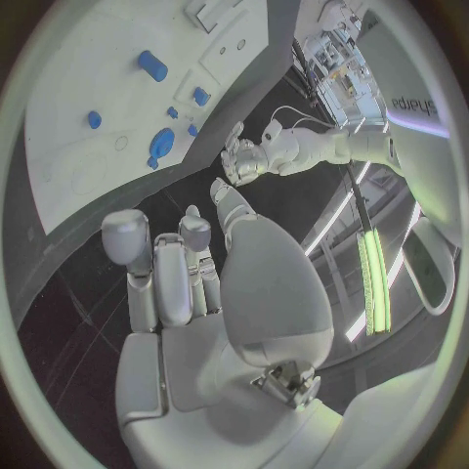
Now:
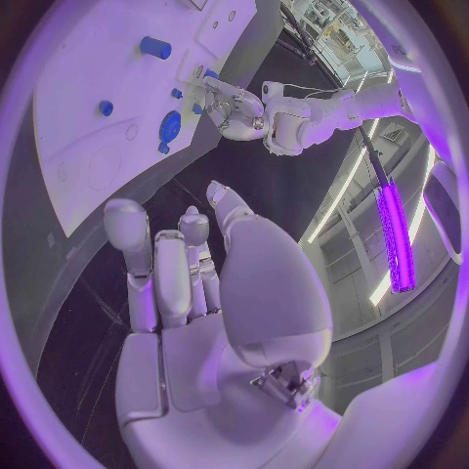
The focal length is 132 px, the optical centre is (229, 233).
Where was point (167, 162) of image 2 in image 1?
[155, 176]
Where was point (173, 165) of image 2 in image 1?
[161, 179]
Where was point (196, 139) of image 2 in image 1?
[188, 158]
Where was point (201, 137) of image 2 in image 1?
[194, 156]
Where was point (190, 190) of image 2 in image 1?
[177, 202]
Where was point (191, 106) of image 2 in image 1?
[187, 126]
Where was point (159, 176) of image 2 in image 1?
[146, 188]
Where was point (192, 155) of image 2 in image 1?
[183, 172]
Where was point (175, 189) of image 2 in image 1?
[162, 199]
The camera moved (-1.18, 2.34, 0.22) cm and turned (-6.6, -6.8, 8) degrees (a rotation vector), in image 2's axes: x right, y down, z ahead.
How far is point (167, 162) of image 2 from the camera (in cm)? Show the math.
Same point in image 1: (155, 176)
Lens distortion: too large to triangulate
Estimated depth ≈ 33.5 cm
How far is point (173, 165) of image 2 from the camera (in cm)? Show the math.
Same point in image 1: (161, 179)
Lens distortion: too large to triangulate
Estimated depth ≈ 38.3 cm
